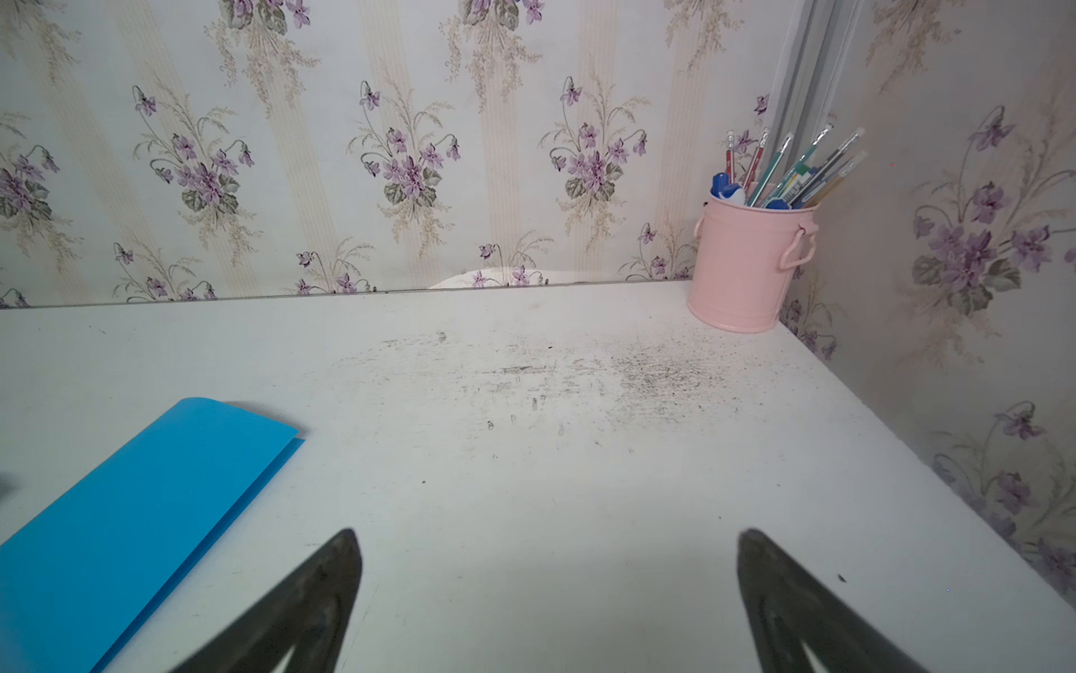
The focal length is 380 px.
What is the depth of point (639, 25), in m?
0.414
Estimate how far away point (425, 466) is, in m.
0.264
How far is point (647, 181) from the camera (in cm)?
49.5
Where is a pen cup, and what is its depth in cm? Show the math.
Pixel: (749, 262)
Edges: (745, 332), (758, 208)
Size in the image = √((758 - 745)² + (332 - 208)²) = 125 px
Physical size ≈ 11.7 cm
Depth = focal length · physical size / size in the image = 380 · 11.7 / 125 = 35.6 cm
